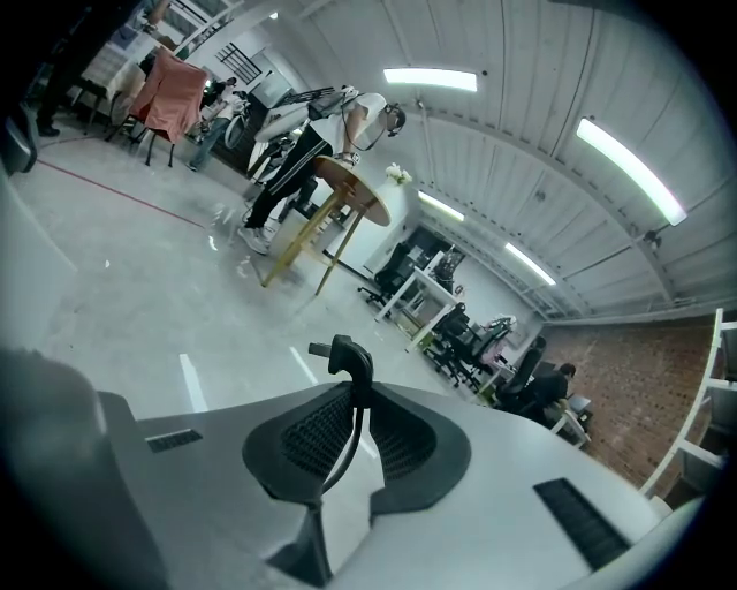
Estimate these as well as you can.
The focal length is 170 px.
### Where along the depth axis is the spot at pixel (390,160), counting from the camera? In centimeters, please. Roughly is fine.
326 cm

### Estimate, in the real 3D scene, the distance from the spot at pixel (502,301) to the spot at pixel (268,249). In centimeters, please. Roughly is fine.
506 cm

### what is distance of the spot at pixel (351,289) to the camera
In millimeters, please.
2460 mm

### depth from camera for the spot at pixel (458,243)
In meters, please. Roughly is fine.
4.49 m

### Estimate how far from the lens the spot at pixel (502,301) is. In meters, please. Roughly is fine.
3.82 m

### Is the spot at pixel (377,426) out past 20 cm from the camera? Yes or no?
No

